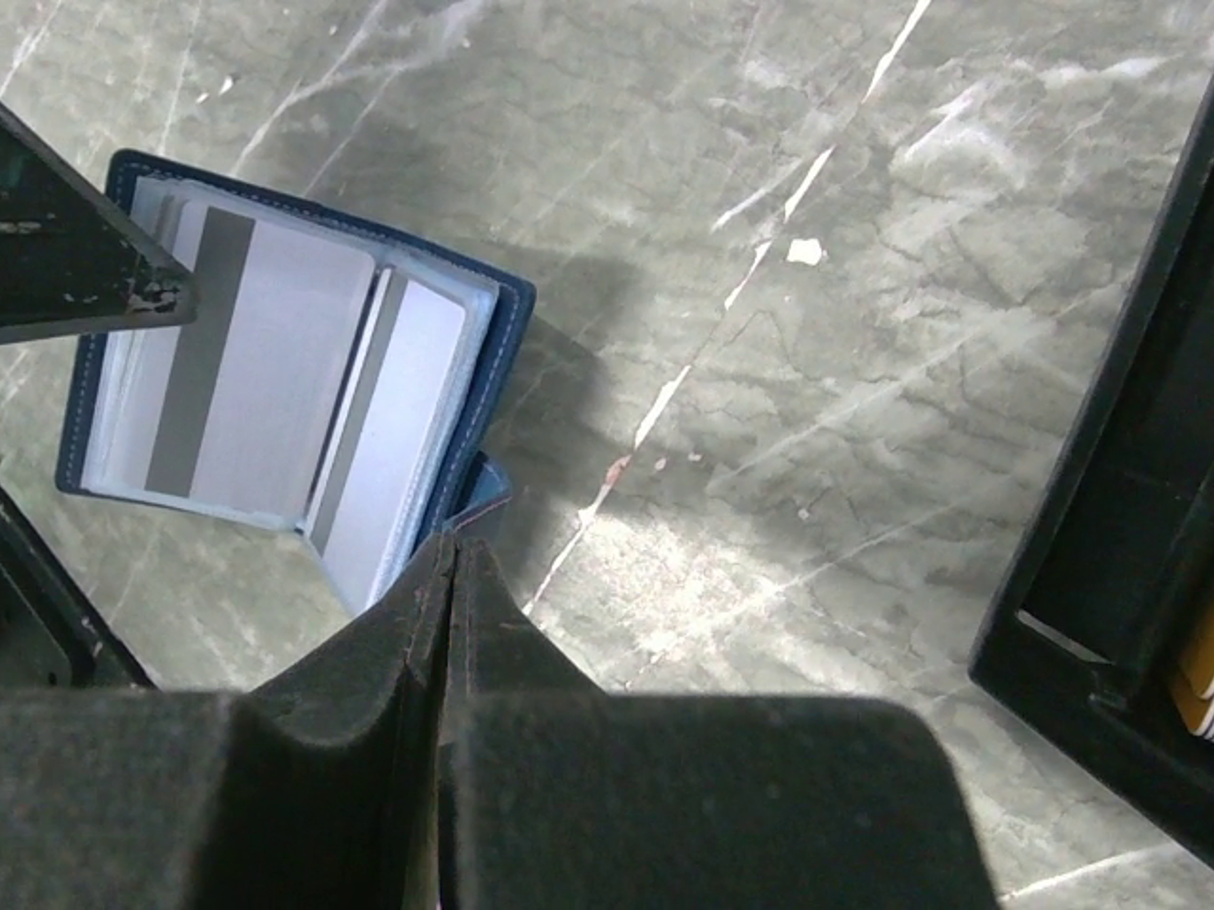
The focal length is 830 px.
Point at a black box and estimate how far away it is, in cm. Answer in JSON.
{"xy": [1131, 436], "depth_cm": 13.1}
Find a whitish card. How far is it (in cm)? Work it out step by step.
Location: (258, 361)
Opposite edges: (189, 507), (268, 224)
Apparent span = √((268 − 189)² + (507 − 224)²) = 294 px
Real span ≈ 8.7 cm
Depth = focal length × real span ÷ apparent span = 830 × 8.7 ÷ 294 = 24.6 cm
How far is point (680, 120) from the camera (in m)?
0.201
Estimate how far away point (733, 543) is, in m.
0.200
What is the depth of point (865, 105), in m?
0.179
